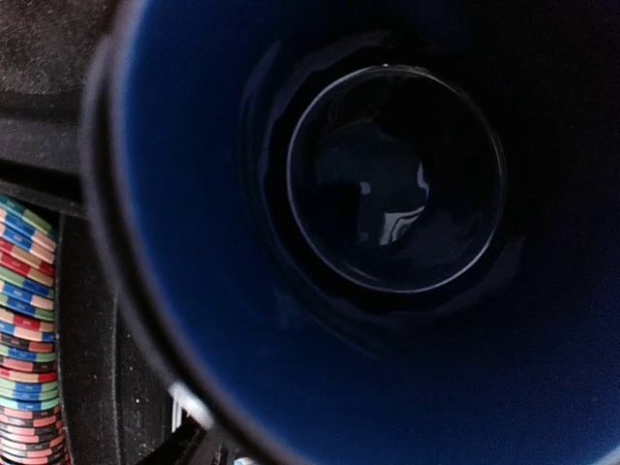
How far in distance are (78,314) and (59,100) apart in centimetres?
6.9

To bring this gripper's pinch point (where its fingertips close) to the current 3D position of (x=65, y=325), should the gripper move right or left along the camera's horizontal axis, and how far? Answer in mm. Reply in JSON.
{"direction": "left", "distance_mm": 85}

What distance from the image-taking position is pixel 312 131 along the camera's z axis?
9.5 centimetres

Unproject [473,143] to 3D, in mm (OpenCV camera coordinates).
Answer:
(51, -28, 95)

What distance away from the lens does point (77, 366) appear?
90 millimetres

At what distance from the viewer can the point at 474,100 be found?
9.1 centimetres

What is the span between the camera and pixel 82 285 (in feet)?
0.29

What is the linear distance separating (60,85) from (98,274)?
2.46 inches

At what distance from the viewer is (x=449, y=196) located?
99 millimetres

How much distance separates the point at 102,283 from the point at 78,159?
0.161 feet

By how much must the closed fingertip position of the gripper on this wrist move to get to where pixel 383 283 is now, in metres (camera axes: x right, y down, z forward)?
(0.019, -0.038, 0.007)

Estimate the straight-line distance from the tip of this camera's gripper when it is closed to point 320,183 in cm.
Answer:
6.9

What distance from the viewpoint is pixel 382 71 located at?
0.303 feet

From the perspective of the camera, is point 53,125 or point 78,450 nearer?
point 53,125

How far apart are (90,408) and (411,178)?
0.15m

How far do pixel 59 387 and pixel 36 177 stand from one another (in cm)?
7.5

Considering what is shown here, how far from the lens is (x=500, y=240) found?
9.4cm

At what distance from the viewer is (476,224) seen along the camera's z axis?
98 millimetres

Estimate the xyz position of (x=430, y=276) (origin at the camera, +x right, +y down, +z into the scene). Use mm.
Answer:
(37, 15, 100)

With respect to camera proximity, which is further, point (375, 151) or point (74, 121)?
point (375, 151)

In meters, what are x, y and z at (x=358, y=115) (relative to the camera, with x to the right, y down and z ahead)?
(0.013, -0.035, 0.096)

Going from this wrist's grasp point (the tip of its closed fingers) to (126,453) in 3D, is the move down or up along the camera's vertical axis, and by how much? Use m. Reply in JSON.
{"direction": "down", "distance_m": 0.042}

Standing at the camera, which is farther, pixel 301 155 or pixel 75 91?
pixel 301 155

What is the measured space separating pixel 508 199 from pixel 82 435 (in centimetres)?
18.3

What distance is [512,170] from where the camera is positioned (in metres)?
0.09
